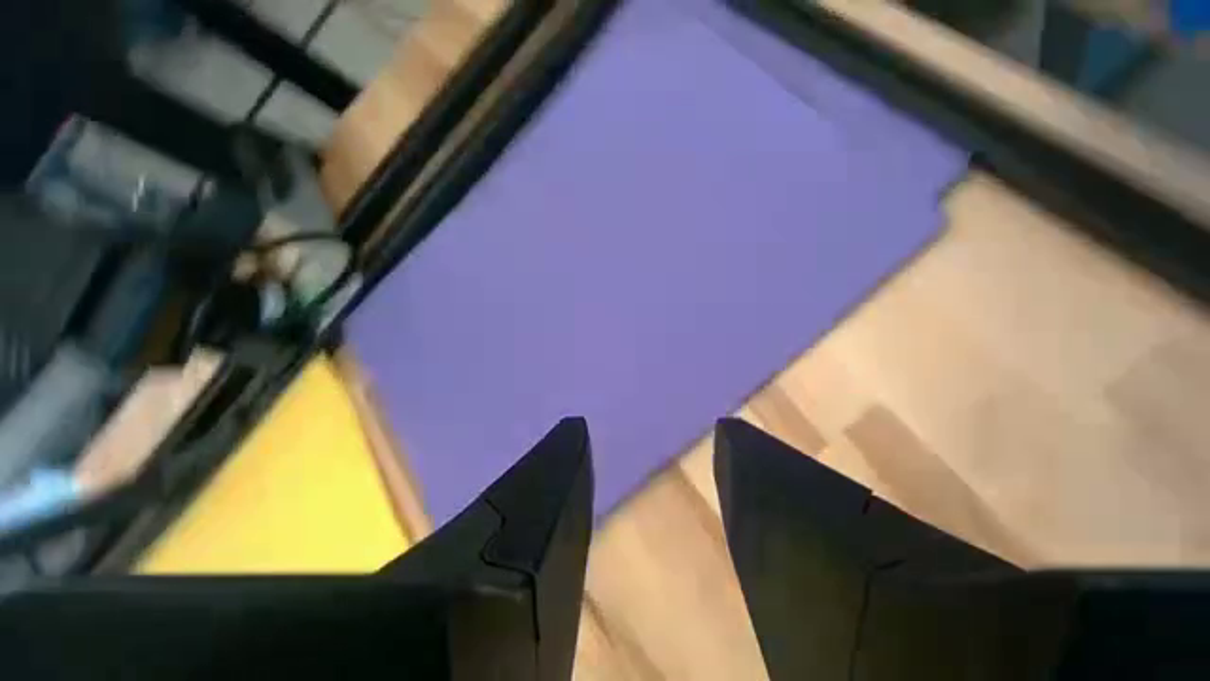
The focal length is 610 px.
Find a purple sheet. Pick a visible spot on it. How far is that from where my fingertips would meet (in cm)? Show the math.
Where the fingertips would meet: pixel (666, 448), depth ≈ 10.9 cm
Purple sheet: pixel (677, 227), depth ≈ 31.4 cm
Ahead = object depth - fingertip depth = 31.4 - 10.9 = 20.5 cm
Right of the fingertips ≈ 2.6 cm
Down from the fingertips ≈ -7.8 cm
Total distance = √(ahead² + right² + down²) = √(20.5² + 2.6² + (-7.8)²) = 22.1 cm
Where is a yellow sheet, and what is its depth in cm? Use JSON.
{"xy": [292, 513], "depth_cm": 41.4}
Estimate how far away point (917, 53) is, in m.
0.267
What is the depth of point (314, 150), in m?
0.490
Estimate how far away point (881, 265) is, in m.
0.259
